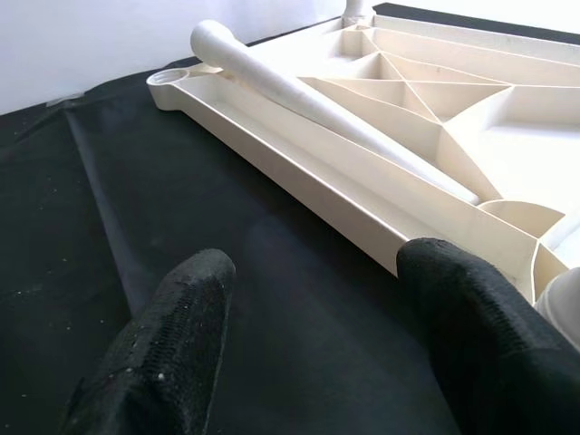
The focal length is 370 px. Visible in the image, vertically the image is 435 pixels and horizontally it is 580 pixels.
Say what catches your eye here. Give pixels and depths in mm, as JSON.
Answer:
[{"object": "loose leg", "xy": [308, 99], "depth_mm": 319}]

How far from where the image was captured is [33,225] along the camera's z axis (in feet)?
0.980

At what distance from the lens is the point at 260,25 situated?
1.950 feet

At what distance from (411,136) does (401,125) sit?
0.013 m

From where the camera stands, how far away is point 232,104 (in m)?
0.415

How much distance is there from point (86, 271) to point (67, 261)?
2.1cm

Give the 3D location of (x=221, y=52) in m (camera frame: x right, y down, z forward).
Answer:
(-0.076, -0.173, 0.389)

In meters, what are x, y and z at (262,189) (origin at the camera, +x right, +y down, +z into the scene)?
(-0.026, -0.021, 0.303)

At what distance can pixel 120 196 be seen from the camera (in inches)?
12.44

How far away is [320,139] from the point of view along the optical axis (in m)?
0.304

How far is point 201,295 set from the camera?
0.076 meters

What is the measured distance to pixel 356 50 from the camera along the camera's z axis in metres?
0.515

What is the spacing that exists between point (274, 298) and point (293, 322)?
0.020 metres

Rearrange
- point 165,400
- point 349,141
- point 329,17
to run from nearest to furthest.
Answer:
point 165,400 < point 349,141 < point 329,17

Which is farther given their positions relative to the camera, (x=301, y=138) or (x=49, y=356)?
(x=301, y=138)

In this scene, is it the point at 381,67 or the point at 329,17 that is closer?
the point at 381,67

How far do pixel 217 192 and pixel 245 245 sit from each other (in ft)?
0.228

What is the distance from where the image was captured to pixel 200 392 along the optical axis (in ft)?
0.227
